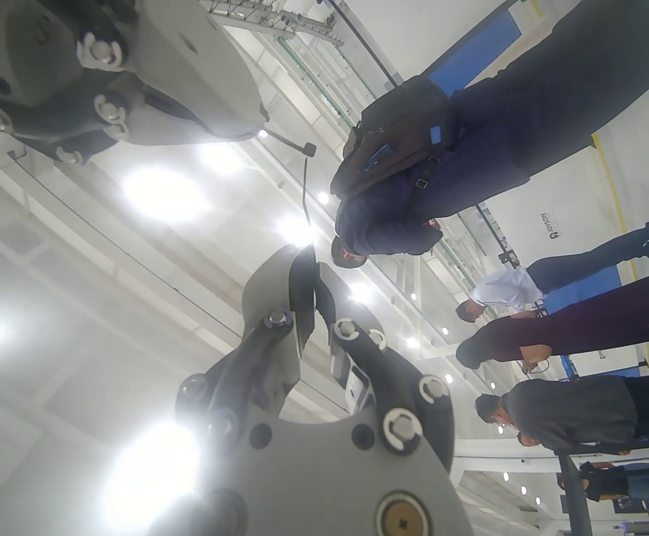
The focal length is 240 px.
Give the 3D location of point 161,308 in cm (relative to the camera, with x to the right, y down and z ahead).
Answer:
(-239.1, 63.2, 373.0)

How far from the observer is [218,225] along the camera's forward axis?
14.077ft

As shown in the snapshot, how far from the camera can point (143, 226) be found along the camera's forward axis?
3.77 meters

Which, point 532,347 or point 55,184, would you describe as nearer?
point 532,347

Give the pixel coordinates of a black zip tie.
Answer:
(304, 194)

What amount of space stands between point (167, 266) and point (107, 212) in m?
1.17

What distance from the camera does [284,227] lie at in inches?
190.15

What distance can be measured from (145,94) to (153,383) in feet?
14.22

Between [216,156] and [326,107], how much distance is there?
2.64 m

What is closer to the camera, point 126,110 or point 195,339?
point 126,110

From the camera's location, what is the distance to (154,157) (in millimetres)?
3884

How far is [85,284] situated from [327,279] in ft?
14.84

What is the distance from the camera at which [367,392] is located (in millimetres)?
76

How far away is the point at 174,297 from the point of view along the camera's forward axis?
382.7 centimetres

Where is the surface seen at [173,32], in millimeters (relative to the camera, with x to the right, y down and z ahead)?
(-32, -54, 51)

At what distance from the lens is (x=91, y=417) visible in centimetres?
284.6

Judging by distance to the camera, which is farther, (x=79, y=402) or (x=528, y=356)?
(x=79, y=402)

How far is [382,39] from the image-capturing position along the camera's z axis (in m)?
2.23
